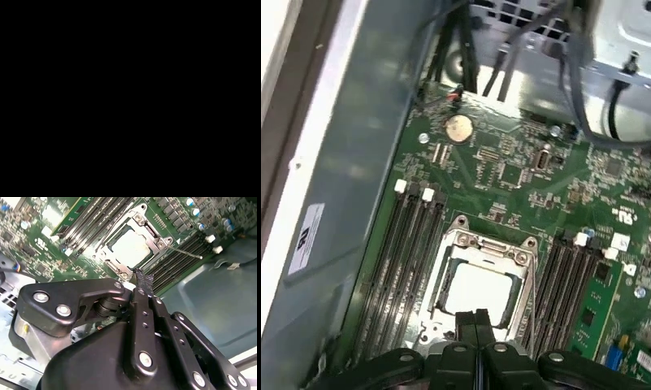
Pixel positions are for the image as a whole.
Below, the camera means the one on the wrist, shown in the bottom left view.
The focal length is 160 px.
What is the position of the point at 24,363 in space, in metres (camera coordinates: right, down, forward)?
(-0.154, 0.105, 0.235)

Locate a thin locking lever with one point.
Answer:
[184, 251]

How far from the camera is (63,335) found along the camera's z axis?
0.236 ft

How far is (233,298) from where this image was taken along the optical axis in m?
0.168

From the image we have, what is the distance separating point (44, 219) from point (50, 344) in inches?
7.86

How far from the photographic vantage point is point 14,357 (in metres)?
0.226

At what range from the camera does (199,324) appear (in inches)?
6.93

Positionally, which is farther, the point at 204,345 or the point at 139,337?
the point at 204,345

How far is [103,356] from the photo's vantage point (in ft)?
0.209

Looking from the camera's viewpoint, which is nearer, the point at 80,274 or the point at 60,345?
the point at 60,345

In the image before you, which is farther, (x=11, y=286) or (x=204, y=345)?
(x=11, y=286)

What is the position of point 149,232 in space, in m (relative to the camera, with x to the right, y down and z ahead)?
(0.028, -0.079, 0.210)

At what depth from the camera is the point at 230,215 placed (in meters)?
0.203

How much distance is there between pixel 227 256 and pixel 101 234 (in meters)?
0.172

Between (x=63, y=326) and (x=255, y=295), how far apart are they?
174mm

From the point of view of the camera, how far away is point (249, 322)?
0.457ft

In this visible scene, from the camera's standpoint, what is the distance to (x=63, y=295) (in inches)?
3.14
